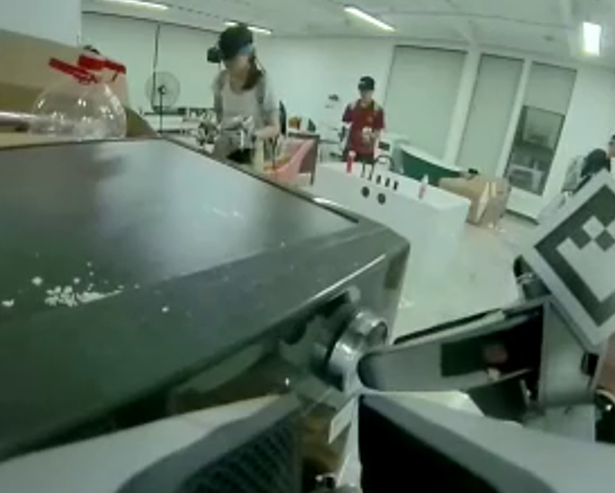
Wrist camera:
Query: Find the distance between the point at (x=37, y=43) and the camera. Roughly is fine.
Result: Its depth is about 94 centimeters.
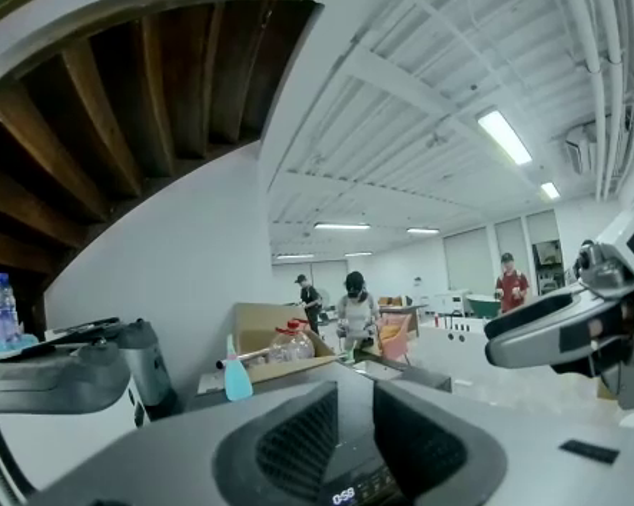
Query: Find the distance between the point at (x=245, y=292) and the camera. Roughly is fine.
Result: Its depth is about 169 centimeters.
